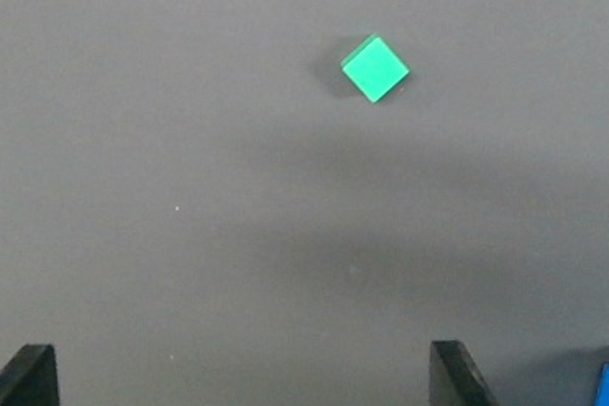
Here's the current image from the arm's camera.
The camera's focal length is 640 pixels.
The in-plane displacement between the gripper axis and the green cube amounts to 3.0 in right and 3.6 in up.
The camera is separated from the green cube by 19.1 in.
